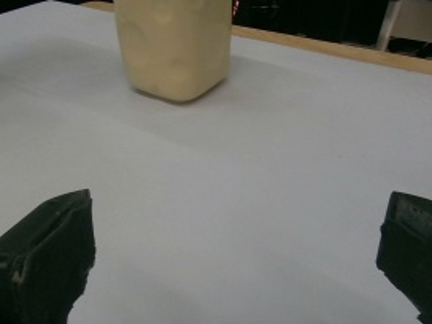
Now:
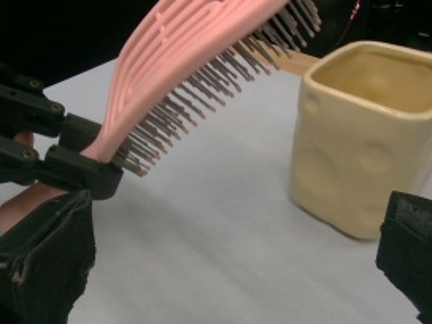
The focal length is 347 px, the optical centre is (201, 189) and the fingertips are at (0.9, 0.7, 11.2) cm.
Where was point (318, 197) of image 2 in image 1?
[142, 70]
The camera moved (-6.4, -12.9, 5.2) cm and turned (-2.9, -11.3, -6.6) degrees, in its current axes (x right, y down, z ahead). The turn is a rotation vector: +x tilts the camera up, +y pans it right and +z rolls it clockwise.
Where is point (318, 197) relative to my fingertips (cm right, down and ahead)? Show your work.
Same point in image 1: (142, 70)
Lens distortion: small
Without the rotation = (142, 70) rotated by (2.9, 11.3, 6.6) degrees = (226, 49)
Shift in y = 49 - 197 = -148 px
Pixels from centre = 49 - 189 = -140 px
Depth = (focal length * move down - pixels from centre * move ahead) / shift = (347 * (-12.9) - (-140) * 5.2) / (-148) = (-4476.3 - (-728)) / (-148) = -3748.3 / (-148) = 25.3 cm
Right of the camera = (x - centre x) * depth / focal length = (318 - 201) * 25.3 / 347 = 8.5 cm
Down from the camera = (y - centre y) * depth / focal length = (197 - 189) * 25.3 / 347 = 0.6 cm
From the fingertips = (right, down, depth) - fingertips = (8.5, 0.6, 25.3) - (0.9, 0.7, 11.2) = (7.6, -0.1, 14.1) cm
Would closing now pinch that exact spot? no
